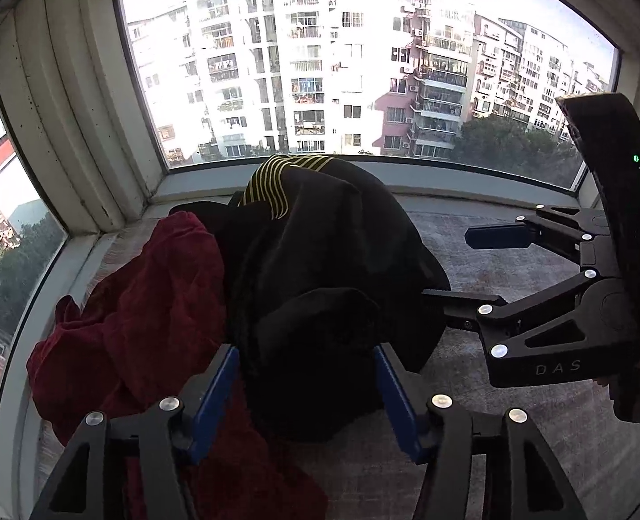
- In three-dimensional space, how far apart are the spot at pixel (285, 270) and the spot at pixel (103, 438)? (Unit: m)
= 0.106
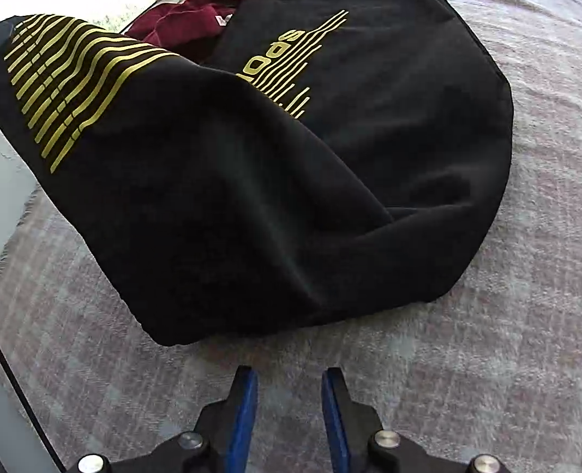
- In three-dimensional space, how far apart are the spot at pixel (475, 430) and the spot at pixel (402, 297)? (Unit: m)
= 0.065
